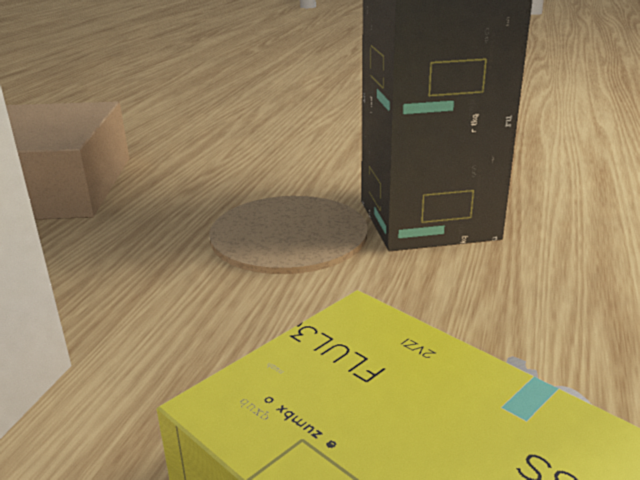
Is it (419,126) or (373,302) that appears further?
(419,126)

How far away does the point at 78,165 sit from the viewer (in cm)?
39.2

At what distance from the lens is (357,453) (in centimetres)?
18.1

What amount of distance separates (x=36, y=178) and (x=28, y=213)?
0.166 meters

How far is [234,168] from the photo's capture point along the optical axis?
0.478 metres

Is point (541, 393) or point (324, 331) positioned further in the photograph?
point (324, 331)

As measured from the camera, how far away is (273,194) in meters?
0.435

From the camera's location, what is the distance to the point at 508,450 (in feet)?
0.593

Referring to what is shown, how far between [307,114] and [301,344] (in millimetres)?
395

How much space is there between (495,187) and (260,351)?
0.187 m

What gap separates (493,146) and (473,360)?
159mm

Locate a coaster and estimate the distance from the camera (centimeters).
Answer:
(288,234), 37.4 centimeters

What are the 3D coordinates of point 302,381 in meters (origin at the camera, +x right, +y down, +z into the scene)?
(-0.006, 0.045, 0.208)

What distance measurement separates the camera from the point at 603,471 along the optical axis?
0.569 ft

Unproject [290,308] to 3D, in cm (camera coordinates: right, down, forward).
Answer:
(-1.4, 3.3, 31.4)

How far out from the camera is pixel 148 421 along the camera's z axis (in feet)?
0.816

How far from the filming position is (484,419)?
19.1 cm

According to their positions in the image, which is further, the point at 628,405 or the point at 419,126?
the point at 419,126
